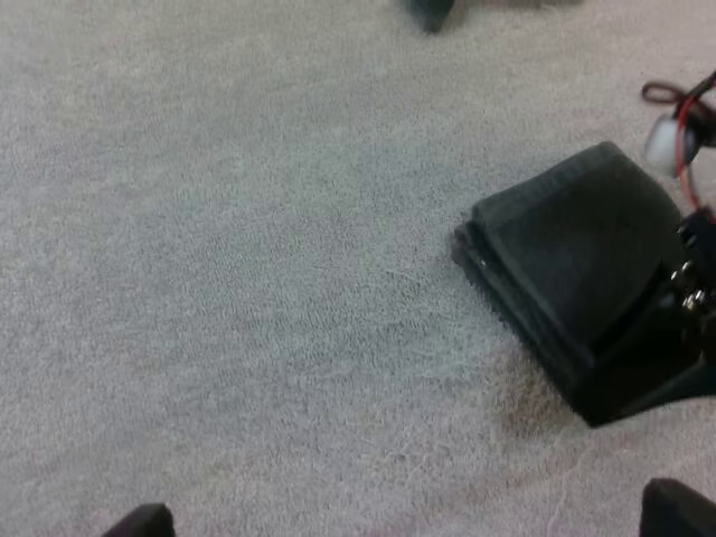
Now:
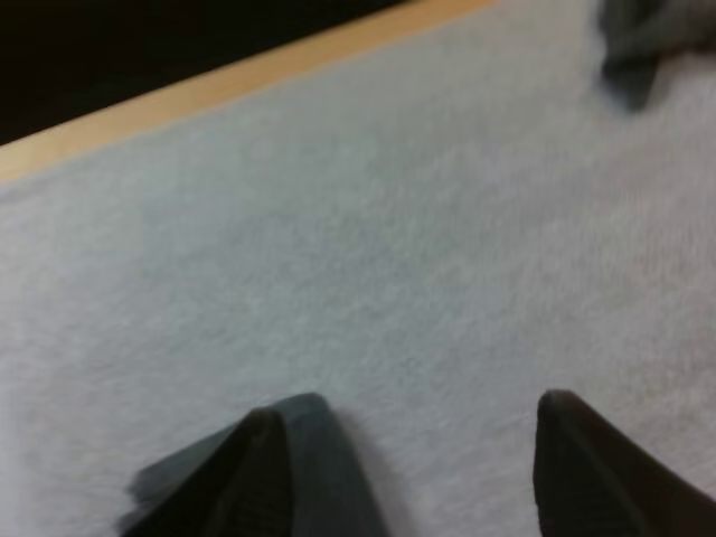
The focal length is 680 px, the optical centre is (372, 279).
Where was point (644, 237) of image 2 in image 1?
[430, 82]
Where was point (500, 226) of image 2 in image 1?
[288, 46]
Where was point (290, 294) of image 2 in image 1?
[31, 80]
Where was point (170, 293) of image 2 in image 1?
out of view
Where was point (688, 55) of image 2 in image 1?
out of view
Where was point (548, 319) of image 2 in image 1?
[324, 147]
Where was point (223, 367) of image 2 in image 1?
out of view
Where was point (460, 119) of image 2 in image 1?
out of view
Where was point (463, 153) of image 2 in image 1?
out of view
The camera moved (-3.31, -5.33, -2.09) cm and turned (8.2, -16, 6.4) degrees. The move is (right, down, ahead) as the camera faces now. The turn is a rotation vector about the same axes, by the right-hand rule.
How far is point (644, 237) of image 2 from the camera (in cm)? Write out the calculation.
Same point in image 1: (430, 82)
Lens distortion: small
With the camera's turn undone = (430, 82) rotated by (-8.2, 16, -6.4) degrees = (608, 160)
Disparity in y = 160 - 237 = -77 px
Pixels from centre = 160 - 279 = -119 px
Depth = (focal length * move down - pixels from centre * move ahead) / disparity = (680 * (-5.33) - (-119) * (-2.09)) / (-77) = (-3624.4 - 248.71) / (-77) = -3873.11 / (-77) = 50.3 cm
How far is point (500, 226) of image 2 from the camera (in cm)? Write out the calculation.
Same point in image 1: (288, 46)
Lens distortion: small
With the camera's turn undone = (288, 46) rotated by (-8.2, 16, -6.4) degrees = (459, 151)
Disparity in y = 151 - 226 = -75 px
Pixels from centre = 151 - 279 = -128 px
Depth = (focal length * move down - pixels from centre * move ahead) / disparity = (680 * (-5.33) - (-128) * (-2.09)) / (-75) = (-3624.4 - 267.52) / (-75) = -3891.92 / (-75) = 51.9 cm
